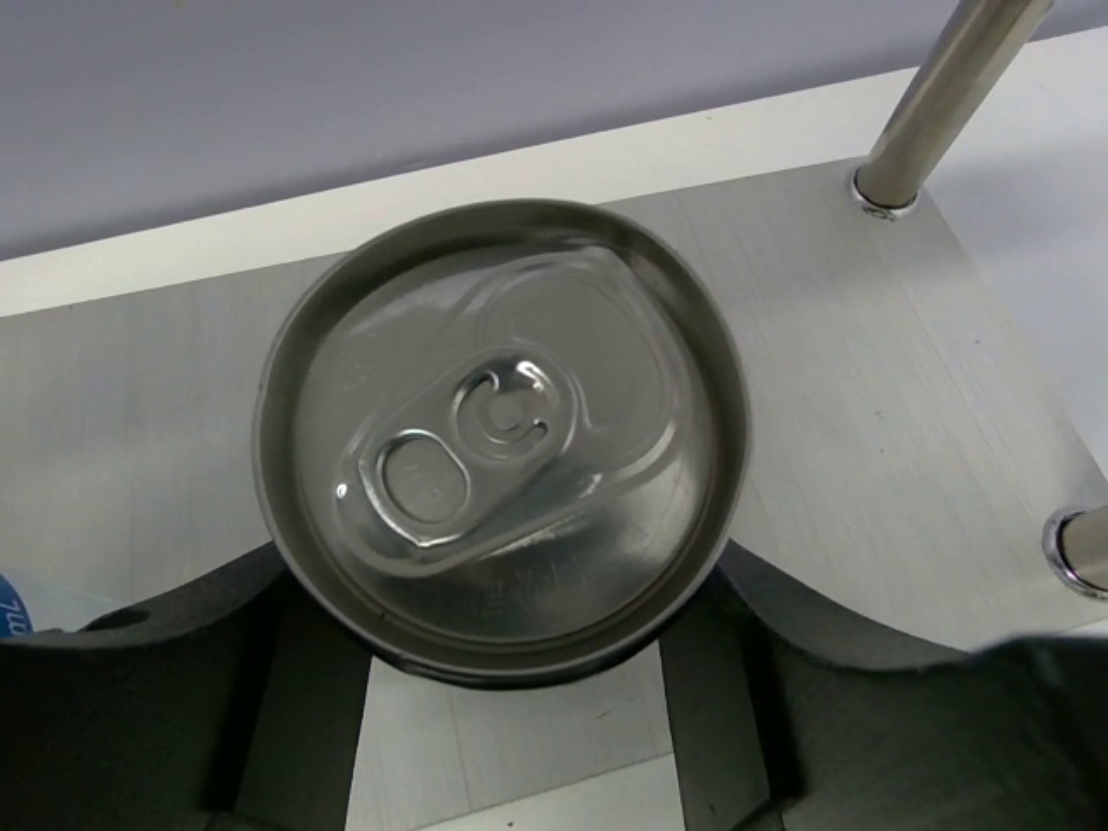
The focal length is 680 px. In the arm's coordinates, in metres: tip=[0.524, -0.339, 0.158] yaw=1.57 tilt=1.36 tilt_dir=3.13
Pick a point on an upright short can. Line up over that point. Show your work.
Upright short can: at (502, 433)
Going straight down, the gripper lands at: (524, 500)
Error right in the picture ≈ -0.003 m
Error up in the picture ≈ -0.010 m, after correcting for the viewing angle (in raw pixels, the point is above the landing spot)
Picture right, in the arm's axes = (cos(yaw), sin(yaw)) = (cos(1.57), sin(1.57)) = (0.001, 1.000)
Picture up, in the arm's axes = (-sin(yaw), cos(yaw)) = (-1.000, 0.001)
Move = error right × picture right + error up × picture up = -0.003 × (0.001, 1.000) + (-0.010) × (-1.000, 0.001) = (0.010, -0.003) m
Target = tip + move = (0.524, -0.339) + (0.010, -0.003) = (0.534, -0.342) m
Length of the move = √(0.010² + (-0.003)²) = 0.010 m
Lined up before moving (within 0.02 m)? 0.010 < 0.02, so yes
